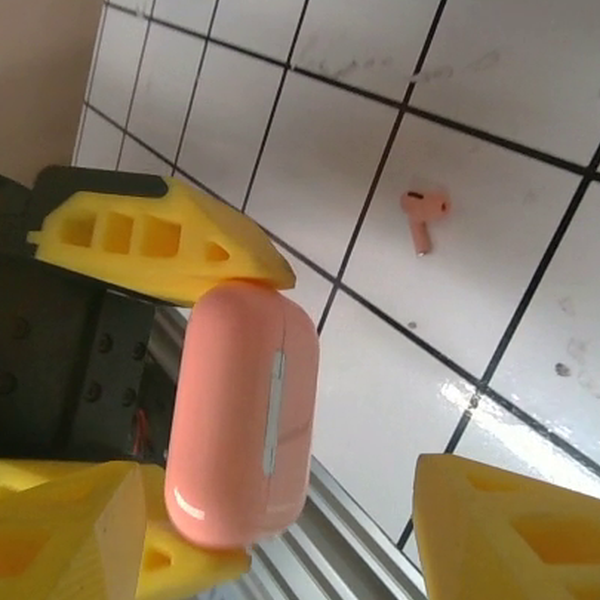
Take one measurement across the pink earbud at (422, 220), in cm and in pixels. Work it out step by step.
Actual size ≈ 1.9 cm
Edges: (408, 225), (448, 213)
Apparent size = √((448 - 408)² + (225 - 213)²) = 42 px
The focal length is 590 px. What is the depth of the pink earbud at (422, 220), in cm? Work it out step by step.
Depth = focal length · actual size / apparent size = 590 · 1.9 / 42 = 26.7 cm
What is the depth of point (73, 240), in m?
0.150
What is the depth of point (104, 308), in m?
0.189
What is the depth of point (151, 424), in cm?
46.2
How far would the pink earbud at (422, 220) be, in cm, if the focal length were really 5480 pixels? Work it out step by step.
Depth = focal length · actual size / apparent size = 5480 · 1.9 / 42 = 247.9 cm
